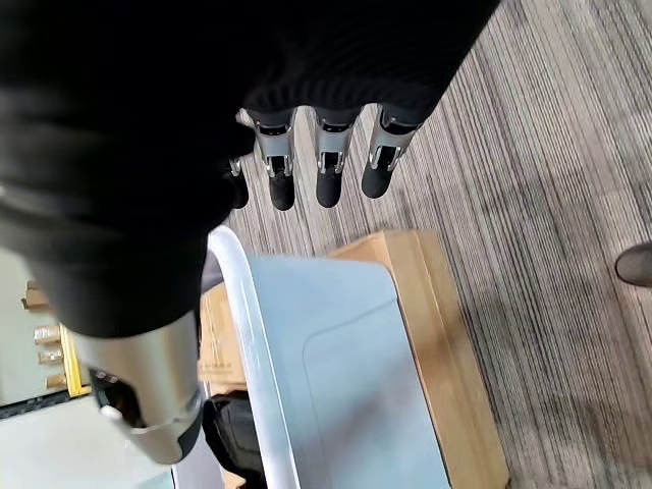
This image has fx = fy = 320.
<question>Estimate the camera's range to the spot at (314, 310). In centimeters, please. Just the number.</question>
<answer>33.8</answer>
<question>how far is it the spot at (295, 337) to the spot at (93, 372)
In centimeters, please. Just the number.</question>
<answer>24.7</answer>
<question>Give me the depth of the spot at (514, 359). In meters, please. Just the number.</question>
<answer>0.522</answer>
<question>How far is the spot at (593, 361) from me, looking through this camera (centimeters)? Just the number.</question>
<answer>46.1</answer>
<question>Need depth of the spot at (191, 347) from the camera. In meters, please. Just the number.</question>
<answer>0.075</answer>
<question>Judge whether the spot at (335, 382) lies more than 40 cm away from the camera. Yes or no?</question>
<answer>No.</answer>
